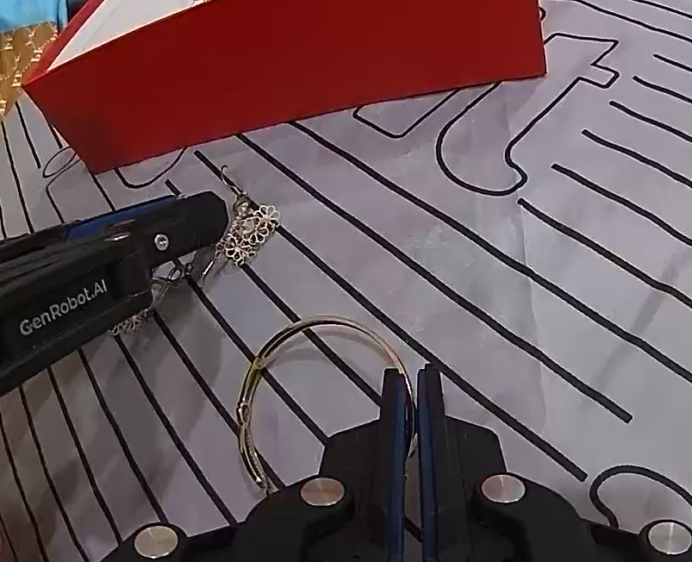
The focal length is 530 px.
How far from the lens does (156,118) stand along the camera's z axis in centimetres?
22.4

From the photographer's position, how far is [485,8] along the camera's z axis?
0.539 ft

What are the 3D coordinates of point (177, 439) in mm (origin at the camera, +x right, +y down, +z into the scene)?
(-55, 51, 161)

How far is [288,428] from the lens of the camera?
0.151m

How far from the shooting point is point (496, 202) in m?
0.165

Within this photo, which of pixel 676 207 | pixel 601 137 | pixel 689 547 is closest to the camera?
pixel 689 547

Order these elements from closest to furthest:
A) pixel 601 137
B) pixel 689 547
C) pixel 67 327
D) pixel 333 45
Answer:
1. pixel 689 547
2. pixel 67 327
3. pixel 601 137
4. pixel 333 45

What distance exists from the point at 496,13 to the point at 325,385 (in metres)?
0.137

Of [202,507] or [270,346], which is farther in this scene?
[270,346]

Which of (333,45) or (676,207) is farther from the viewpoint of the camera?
(333,45)

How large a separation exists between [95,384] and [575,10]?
0.255m

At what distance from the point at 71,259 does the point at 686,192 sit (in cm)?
17.1

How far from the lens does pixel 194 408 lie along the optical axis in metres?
0.165

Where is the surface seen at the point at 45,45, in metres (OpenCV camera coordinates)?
(-0.318, -0.233, 0.449)

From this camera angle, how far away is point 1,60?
454mm

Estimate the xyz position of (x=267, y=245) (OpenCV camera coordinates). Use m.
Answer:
(-0.028, -0.013, 0.190)

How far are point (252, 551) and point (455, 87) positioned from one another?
181 millimetres

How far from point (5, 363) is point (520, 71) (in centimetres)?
19.1

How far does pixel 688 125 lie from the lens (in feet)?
0.496

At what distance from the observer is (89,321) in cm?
10.9

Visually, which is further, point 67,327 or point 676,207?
point 676,207

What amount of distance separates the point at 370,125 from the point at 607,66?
0.321 feet

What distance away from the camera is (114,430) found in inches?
6.76
